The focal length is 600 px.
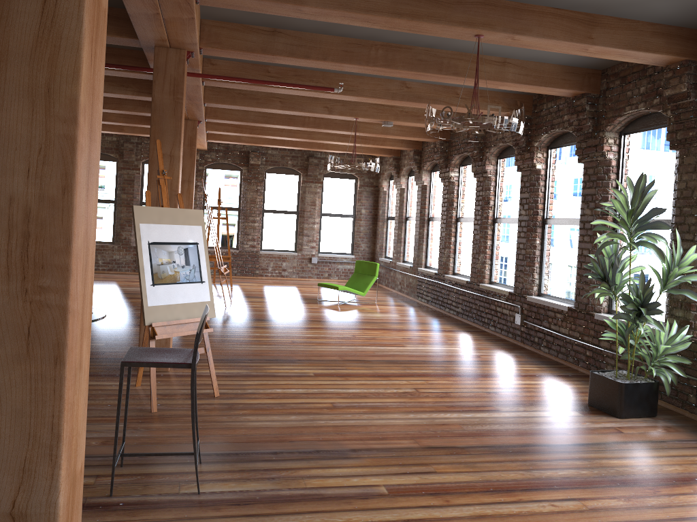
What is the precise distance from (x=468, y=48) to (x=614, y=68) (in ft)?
5.43

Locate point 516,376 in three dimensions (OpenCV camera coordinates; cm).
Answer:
(178, 152, 641)

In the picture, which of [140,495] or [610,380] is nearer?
[140,495]

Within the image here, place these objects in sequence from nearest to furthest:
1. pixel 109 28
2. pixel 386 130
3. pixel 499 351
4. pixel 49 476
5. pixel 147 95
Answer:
pixel 49 476 → pixel 109 28 → pixel 499 351 → pixel 147 95 → pixel 386 130

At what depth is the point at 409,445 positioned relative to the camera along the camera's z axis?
4.20m

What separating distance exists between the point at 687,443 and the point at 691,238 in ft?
5.93

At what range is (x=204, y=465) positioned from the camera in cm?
366

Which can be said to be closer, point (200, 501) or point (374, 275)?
point (200, 501)

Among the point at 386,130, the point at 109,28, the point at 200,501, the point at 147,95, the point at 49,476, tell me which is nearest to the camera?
the point at 49,476

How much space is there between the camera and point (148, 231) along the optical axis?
4826mm

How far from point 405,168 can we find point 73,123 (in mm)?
12254

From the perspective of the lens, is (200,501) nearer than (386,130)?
Yes

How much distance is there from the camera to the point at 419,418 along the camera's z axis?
189 inches

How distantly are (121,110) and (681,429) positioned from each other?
8.78 metres

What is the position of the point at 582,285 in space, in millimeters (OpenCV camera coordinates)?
(2679, 596, 6909)

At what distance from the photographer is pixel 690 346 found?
5.32m

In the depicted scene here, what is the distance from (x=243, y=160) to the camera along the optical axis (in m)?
14.9

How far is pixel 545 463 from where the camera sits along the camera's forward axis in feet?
13.2

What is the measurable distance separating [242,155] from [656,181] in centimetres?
1059

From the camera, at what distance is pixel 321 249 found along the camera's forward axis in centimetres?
1563

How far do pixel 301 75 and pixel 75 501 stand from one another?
21.0 feet

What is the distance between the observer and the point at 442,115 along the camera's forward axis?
470 centimetres

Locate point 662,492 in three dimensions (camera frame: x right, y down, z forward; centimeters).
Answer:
(191, 158, 366)
